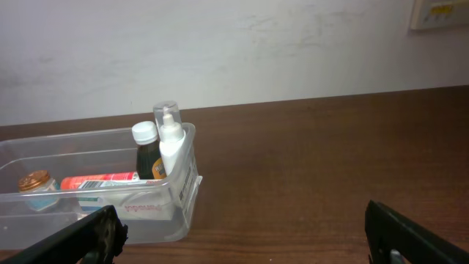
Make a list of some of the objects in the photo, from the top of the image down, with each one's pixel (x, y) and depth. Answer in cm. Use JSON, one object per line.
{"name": "white pump bottle", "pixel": [172, 135], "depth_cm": 30.0}
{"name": "dark bottle", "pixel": [149, 165], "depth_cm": 32.3}
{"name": "small jar", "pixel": [40, 180], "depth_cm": 35.1}
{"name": "red tube", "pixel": [69, 182], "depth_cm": 37.1}
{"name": "white toothpaste box", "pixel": [157, 204], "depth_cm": 25.3}
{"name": "clear plastic bin", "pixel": [161, 211], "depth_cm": 26.0}

